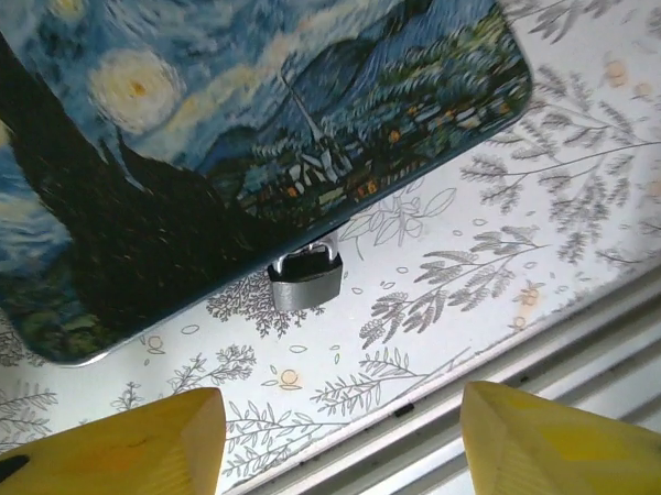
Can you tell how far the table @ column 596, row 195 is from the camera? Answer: Estimated at 9.0 inches.
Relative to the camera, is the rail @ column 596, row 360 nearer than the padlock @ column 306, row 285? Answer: nope
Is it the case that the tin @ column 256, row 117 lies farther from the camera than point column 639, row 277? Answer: nope
